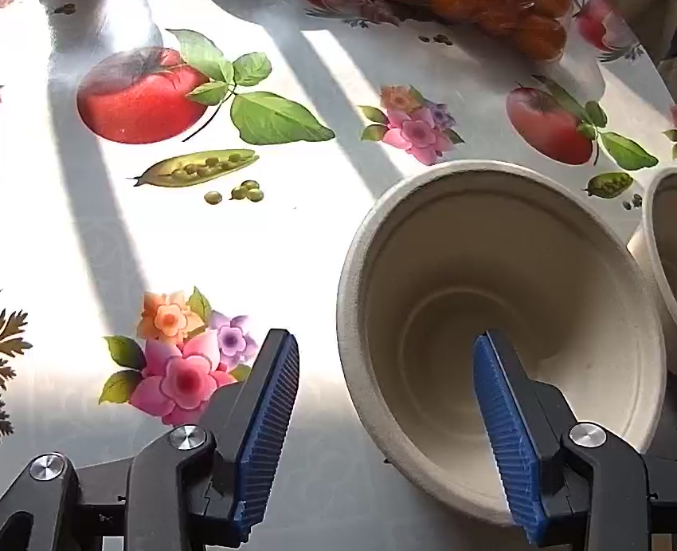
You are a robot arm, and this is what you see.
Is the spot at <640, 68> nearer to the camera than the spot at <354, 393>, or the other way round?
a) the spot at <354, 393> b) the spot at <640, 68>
a)
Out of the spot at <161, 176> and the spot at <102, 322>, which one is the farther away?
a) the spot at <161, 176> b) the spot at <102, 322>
a)
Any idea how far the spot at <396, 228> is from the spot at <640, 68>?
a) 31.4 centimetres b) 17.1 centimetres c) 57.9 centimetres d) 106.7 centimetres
a)
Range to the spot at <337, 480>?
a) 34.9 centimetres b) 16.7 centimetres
b)
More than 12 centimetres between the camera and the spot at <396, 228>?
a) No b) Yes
b)
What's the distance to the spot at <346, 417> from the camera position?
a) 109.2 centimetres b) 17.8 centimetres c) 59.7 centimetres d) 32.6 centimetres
b)
